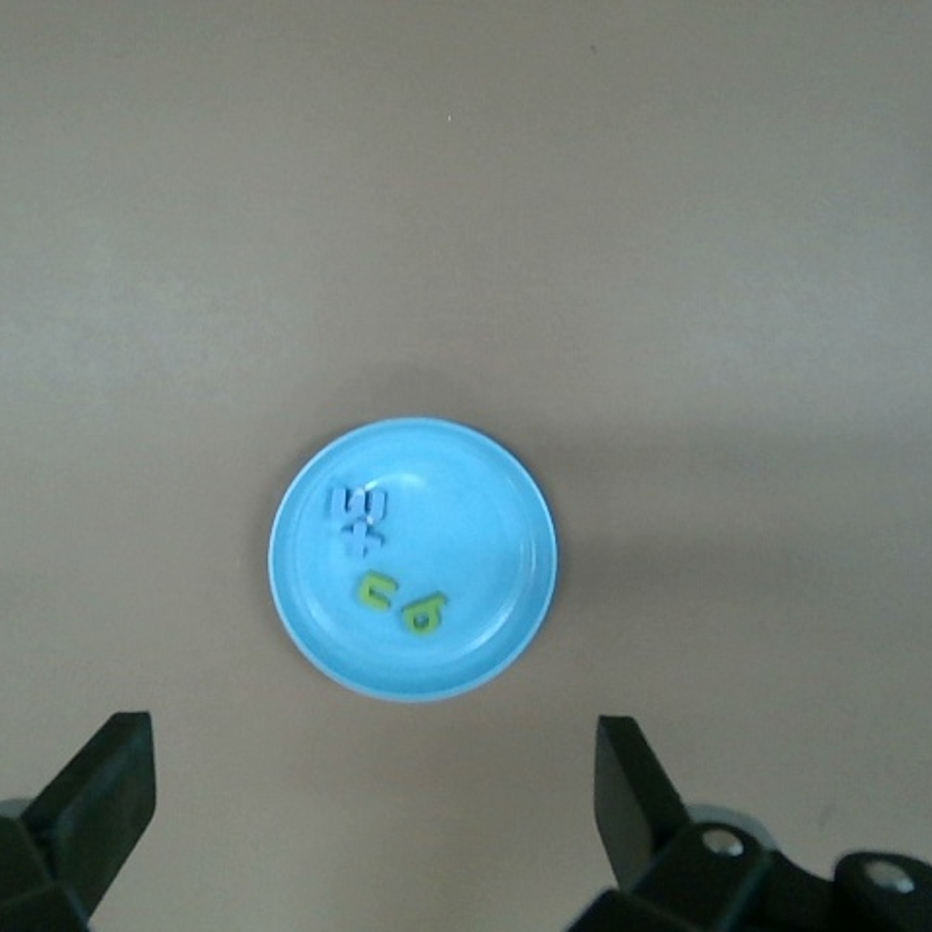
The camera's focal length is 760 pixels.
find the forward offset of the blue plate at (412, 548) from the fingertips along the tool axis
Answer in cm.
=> Approximately 37.8 cm
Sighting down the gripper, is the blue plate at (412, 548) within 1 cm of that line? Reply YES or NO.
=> NO
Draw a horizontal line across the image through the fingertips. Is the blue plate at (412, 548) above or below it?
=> Above
